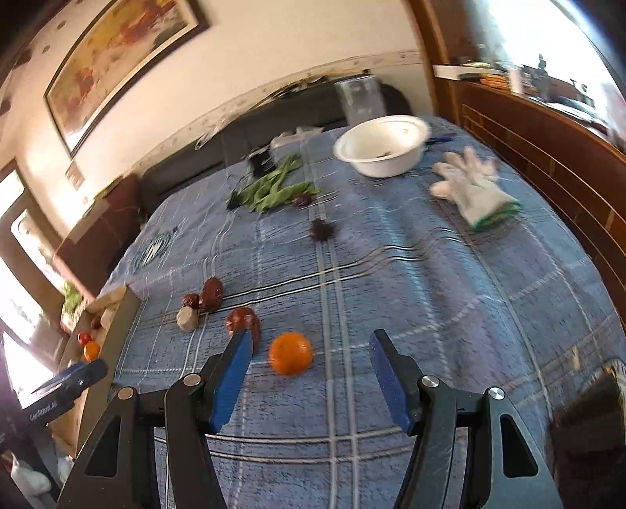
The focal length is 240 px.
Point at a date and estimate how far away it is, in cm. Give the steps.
Pixel: (245, 321)
Edges: (228, 314), (260, 335)
Size in pixels = √((260 − 228)² + (335 − 314)²) = 38 px
Actual size ≈ 3.5 cm
Depth = focal length × actual size / size in pixels = 240 × 3.5 / 38 = 22.1 cm
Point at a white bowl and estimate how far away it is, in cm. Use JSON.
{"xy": [382, 147], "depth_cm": 36.2}
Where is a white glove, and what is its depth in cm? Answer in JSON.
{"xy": [472, 188], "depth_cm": 21.9}
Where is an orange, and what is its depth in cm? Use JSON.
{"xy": [292, 353], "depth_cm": 17.1}
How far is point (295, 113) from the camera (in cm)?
110.2
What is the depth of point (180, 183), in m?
1.38
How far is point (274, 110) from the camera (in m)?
1.11
